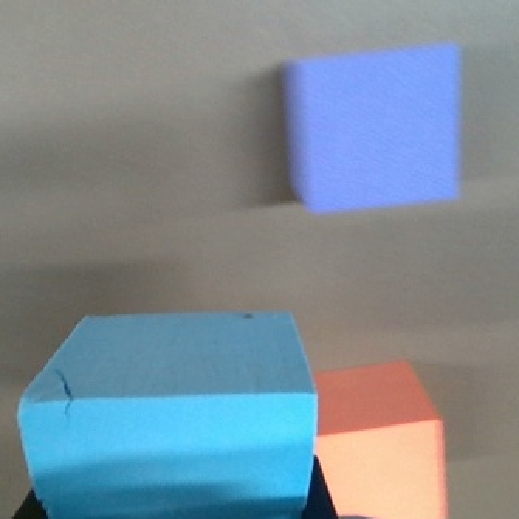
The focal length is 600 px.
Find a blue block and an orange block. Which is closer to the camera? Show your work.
Blue block: pixel (372, 120), depth ≈ 23.0 cm
Orange block: pixel (380, 437), depth ≈ 28.7 cm
Comparison: 23.0 < 28.7
Answer: blue block
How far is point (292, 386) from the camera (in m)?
0.127
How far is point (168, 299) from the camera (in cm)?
32.4
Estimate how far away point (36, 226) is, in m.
0.311
